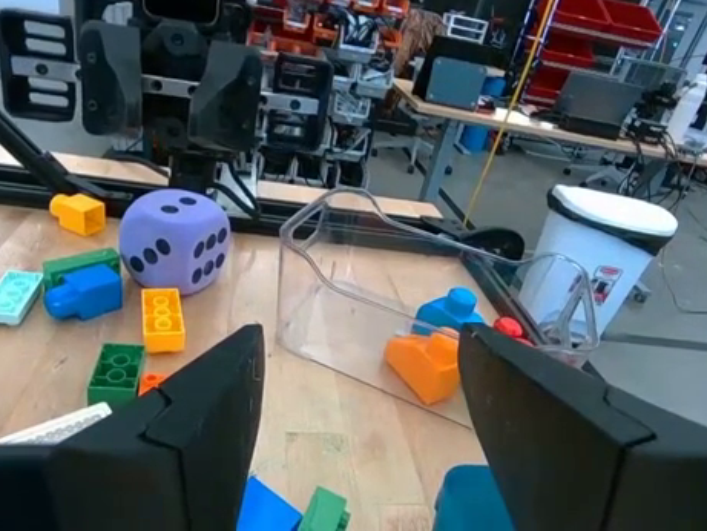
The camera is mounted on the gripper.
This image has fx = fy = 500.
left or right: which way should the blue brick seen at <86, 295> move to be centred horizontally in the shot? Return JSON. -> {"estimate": "right"}
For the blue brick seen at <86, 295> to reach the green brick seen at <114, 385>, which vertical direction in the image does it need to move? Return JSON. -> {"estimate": "down"}
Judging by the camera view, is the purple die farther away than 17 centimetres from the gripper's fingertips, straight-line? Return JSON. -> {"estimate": true}
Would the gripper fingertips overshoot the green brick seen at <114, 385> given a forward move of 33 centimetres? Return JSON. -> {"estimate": true}
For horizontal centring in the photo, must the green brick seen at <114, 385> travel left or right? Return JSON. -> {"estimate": "right"}
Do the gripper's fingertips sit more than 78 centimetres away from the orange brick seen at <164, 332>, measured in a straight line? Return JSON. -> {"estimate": false}
